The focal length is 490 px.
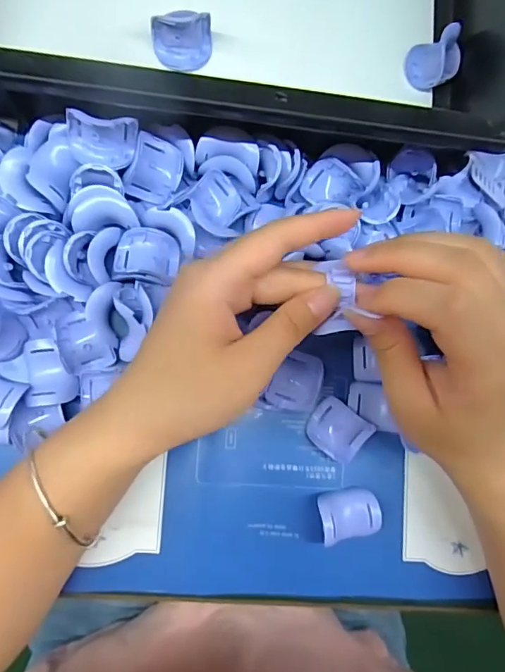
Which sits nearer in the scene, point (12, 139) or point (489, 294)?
point (489, 294)

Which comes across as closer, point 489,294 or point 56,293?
point 489,294

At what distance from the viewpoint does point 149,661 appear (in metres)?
0.336

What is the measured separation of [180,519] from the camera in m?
0.298

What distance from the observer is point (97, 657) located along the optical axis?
34.9cm

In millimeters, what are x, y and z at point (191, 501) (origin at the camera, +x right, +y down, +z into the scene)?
(-37, 101, 300)

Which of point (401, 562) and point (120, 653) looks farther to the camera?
point (120, 653)

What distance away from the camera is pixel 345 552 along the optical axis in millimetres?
301

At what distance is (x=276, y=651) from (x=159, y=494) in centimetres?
15.7

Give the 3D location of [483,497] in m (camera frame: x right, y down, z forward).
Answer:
(0.119, 0.083, 0.253)

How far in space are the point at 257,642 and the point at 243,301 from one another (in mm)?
267

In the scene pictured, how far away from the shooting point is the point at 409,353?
0.219 meters

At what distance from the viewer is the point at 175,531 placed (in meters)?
0.297

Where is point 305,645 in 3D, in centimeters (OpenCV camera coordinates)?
(3.9, 22.9, 36.2)

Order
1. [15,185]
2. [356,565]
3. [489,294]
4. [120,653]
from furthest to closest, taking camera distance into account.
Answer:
[120,653]
[356,565]
[15,185]
[489,294]

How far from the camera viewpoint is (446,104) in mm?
336

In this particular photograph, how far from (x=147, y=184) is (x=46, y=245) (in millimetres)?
71

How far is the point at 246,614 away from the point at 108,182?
0.316 m

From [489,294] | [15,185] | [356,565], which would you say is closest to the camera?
[489,294]

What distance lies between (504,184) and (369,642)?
35.7 cm

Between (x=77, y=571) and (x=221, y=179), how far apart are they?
0.806 ft

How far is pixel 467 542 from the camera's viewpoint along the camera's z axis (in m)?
0.313

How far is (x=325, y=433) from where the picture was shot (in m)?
0.305
